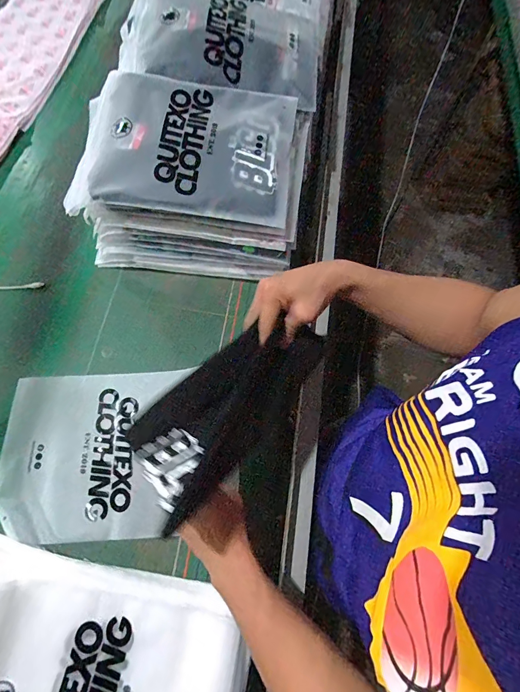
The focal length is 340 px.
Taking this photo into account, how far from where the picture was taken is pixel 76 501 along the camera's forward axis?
51.2cm

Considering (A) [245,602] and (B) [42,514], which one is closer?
(A) [245,602]

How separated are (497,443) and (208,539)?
326 mm

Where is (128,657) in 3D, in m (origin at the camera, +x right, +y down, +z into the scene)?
(-0.165, 0.389, 0.428)

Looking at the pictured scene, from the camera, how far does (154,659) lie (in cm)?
42.6

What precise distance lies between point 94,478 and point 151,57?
689 millimetres

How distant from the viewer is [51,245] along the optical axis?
0.68 meters

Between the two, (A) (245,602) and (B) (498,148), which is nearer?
(A) (245,602)

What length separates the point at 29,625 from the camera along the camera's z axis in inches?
16.51

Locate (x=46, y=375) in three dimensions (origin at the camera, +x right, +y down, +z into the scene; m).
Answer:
(-0.368, 0.051, 0.590)

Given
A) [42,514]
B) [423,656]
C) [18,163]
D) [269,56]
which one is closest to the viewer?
[423,656]

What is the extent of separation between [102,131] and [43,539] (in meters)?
0.61

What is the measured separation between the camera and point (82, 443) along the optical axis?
1.786ft

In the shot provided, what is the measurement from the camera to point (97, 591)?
1.456 ft

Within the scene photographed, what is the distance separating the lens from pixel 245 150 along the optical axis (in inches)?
20.55

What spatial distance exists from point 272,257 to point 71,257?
0.39 m

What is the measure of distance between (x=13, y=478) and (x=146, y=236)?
1.416ft

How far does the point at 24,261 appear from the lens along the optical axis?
2.216 ft

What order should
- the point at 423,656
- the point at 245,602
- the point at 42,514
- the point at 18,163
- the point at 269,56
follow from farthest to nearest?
1. the point at 18,163
2. the point at 269,56
3. the point at 42,514
4. the point at 245,602
5. the point at 423,656

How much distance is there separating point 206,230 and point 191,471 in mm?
365

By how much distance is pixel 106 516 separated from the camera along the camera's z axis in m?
0.51

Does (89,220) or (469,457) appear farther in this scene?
(89,220)

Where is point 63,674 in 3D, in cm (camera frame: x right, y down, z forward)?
(-23.9, 40.0, 41.7)
